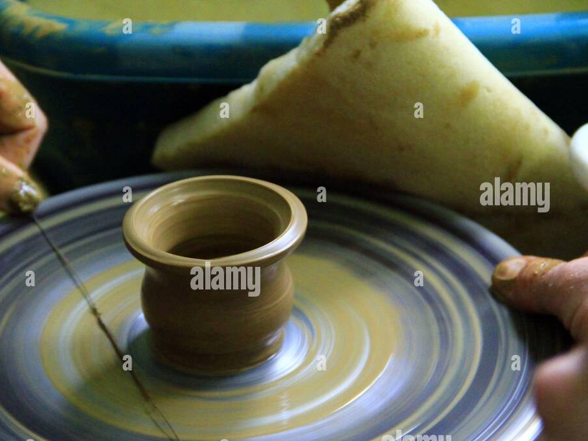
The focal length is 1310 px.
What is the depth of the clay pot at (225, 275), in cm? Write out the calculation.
Edges: (214, 175), (215, 376)
Actual span ≈ 9.0 cm
Span in pixels = sqrt((215 - 214)^2 + (376 - 175)^2) = 201 px
Distance = focal length * actual span / span in pixels = 1310 * 9.0 / 201 = 58.7 cm
